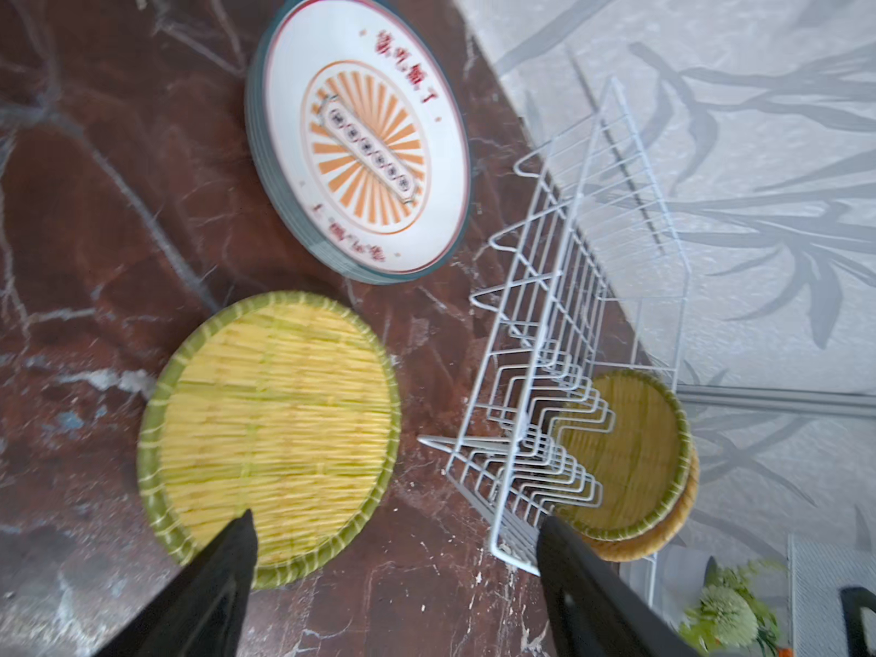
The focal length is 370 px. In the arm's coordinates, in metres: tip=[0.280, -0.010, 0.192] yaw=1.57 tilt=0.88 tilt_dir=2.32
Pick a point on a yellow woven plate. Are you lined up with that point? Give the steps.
Yellow woven plate: at (615, 551)
Where the gripper would land if lowered vertically: (211, 437)
Gap right in the image ≈ 0.352 m
Gap up in the image ≈ -0.136 m
Image right, in the arm's axes = (cos(yaw), sin(yaw)) = (cos(1.57), sin(1.57)) = (0.001, 1.000)
Image up, in the arm's axes = (-sin(yaw), cos(yaw)) = (-1.000, 0.001)
Move = gap right × image right + gap up × image up = 0.352 × (0.001, 1.000) + (-0.136) × (-1.000, 0.001) = (0.136, 0.352) m
New position = tip + move = (0.280, -0.010) + (0.136, 0.352) = (0.416, 0.342) m
Distance to move = √(0.136² + 0.352²) = 0.377 m
Lined up (within 0.02 m)? 0.377 ≥ 0.02, so no
